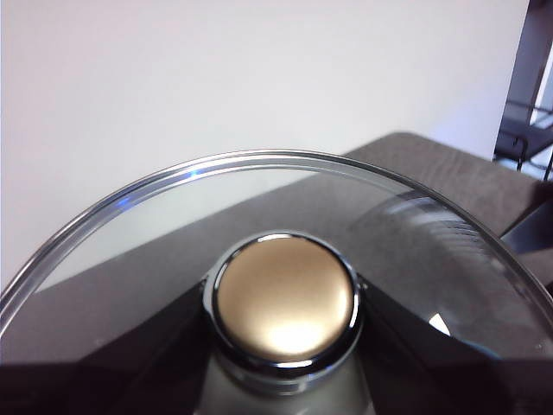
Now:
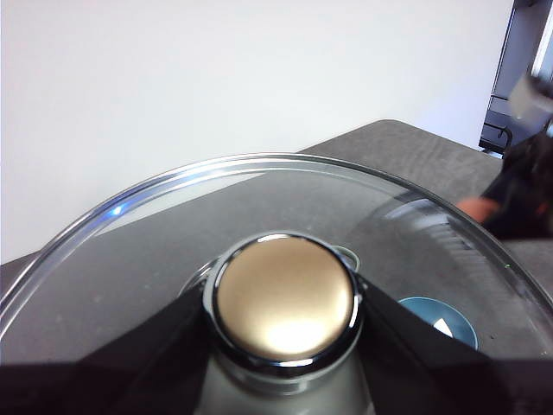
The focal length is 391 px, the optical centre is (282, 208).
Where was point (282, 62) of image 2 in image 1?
[292, 77]
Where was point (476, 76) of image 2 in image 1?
[491, 84]
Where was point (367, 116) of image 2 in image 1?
[380, 129]
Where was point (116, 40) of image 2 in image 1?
[116, 60]
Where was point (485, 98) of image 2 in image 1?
[500, 105]
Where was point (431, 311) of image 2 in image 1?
hidden
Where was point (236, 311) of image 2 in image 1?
moved
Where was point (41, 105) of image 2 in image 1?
[37, 132]
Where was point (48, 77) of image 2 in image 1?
[45, 102]
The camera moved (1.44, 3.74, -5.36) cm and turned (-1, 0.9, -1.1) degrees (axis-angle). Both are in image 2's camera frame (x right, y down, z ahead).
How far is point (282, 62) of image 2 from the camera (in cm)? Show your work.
In image 1: (292, 77)
Lens distortion: small
Without the rotation = (292, 77) rotated by (1, -0.9, 1.1) degrees = (288, 70)
Parallax in y = 70 - 62 = 8 px, too small to triangulate
Depth: about 96.7 cm
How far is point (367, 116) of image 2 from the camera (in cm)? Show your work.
In image 1: (380, 129)
Lens distortion: small
Without the rotation = (380, 129) rotated by (1, -0.9, 1.1) degrees = (375, 124)
Parallax in x = 375 - 367 = 8 px, too small to triangulate
Depth: about 127.1 cm
